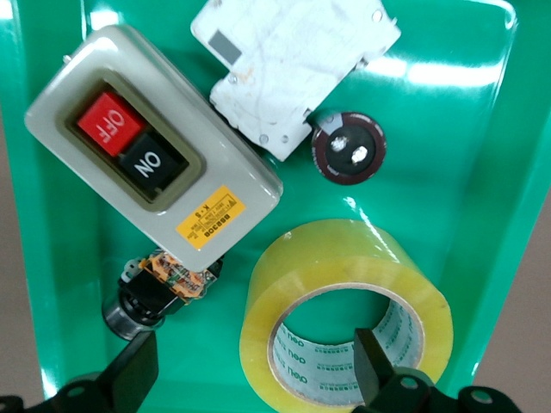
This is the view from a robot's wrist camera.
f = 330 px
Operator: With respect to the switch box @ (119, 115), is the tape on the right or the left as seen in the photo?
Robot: right
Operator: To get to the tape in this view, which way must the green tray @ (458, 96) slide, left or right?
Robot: left
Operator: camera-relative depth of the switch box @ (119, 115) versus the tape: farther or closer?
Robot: closer
